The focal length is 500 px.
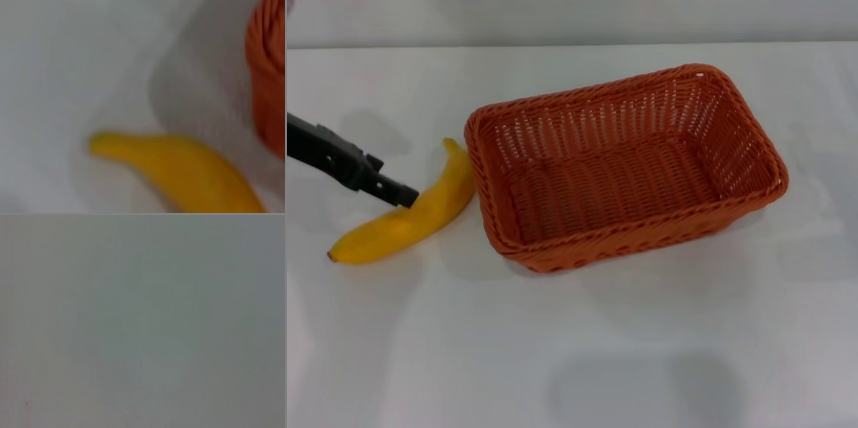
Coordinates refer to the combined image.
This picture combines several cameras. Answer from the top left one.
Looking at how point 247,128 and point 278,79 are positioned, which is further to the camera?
point 247,128

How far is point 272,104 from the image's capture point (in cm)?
24.1

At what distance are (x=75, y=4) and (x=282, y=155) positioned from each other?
0.165 metres

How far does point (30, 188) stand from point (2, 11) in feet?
0.391

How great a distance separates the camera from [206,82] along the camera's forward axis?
1.058 feet

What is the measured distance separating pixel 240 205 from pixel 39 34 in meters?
0.163

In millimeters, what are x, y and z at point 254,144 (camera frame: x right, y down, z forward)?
(69, 23, 307)

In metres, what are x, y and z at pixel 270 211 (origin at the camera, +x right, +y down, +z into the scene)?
(0.073, 0.060, 0.288)

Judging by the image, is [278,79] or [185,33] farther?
[185,33]

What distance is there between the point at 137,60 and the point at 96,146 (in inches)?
2.78

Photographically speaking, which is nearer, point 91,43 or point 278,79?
point 278,79

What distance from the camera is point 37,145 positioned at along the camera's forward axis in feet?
0.931

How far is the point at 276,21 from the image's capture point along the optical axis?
0.240 metres

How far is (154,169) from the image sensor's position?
10.40 inches

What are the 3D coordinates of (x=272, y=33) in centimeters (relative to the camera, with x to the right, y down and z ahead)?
(6.1, -3.5, 23.4)

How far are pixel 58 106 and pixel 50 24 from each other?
5.9 cm

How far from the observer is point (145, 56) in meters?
0.324

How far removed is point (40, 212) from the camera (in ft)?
0.877

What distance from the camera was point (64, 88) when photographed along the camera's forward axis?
30.3cm

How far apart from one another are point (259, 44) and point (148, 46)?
11.2cm

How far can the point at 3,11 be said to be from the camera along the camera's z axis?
321 millimetres
